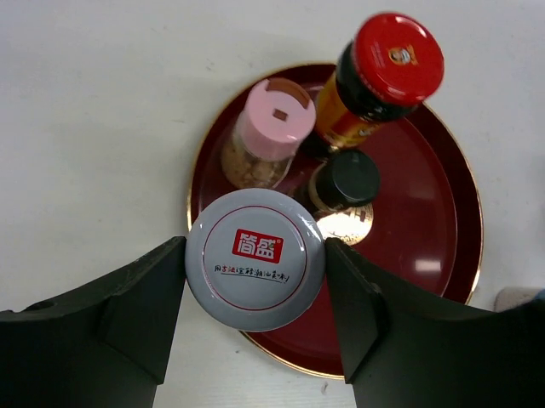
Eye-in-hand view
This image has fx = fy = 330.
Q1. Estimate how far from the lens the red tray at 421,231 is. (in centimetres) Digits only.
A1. 35.1

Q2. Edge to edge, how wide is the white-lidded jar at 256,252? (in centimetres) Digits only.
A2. 5.9

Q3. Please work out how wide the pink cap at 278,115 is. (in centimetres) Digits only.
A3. 4.5

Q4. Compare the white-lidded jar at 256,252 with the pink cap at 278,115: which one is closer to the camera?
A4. white-lidded jar

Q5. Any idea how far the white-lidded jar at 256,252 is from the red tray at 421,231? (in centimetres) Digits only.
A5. 27.1

